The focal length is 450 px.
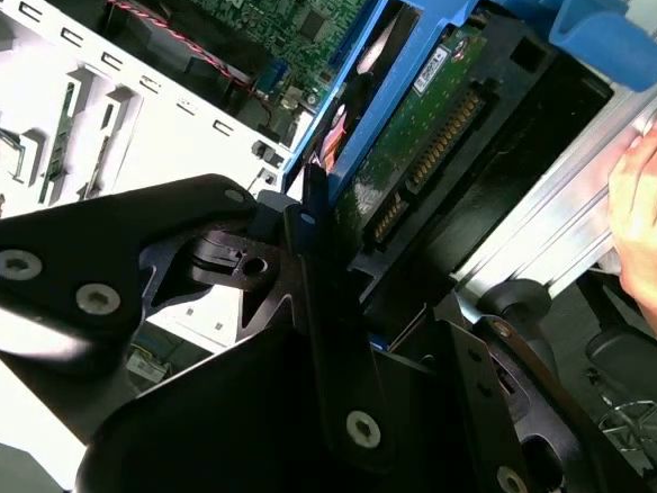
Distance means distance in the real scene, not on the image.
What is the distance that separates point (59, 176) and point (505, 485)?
0.49 m

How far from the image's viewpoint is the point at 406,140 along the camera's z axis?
114mm

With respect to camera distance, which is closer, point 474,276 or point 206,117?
point 206,117

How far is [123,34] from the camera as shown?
0.769ft

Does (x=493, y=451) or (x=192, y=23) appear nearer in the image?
(x=493, y=451)

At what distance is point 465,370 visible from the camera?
0.09m

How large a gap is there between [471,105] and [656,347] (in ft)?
2.61

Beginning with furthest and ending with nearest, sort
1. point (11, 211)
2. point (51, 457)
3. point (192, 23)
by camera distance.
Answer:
point (11, 211) > point (192, 23) > point (51, 457)

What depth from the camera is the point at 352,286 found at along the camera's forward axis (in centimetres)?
9.9

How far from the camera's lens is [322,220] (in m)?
0.13

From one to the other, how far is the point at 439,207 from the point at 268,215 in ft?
0.14

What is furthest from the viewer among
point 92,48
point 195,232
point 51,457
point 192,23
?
point 192,23

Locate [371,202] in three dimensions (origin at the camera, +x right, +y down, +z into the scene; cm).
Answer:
(1.2, -1.2, 11.9)

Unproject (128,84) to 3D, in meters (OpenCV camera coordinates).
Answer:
(-0.108, -0.088, 0.236)

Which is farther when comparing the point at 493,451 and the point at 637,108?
the point at 637,108

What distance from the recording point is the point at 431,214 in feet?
0.36

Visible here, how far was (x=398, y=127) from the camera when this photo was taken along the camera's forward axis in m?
0.12

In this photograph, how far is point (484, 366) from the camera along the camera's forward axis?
98 millimetres

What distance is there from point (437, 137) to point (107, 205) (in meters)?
0.07

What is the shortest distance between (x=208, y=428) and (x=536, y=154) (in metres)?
0.09

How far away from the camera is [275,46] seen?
0.37 metres

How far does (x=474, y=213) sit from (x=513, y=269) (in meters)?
0.42

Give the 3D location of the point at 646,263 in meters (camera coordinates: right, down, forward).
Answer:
(0.309, 0.017, 0.435)
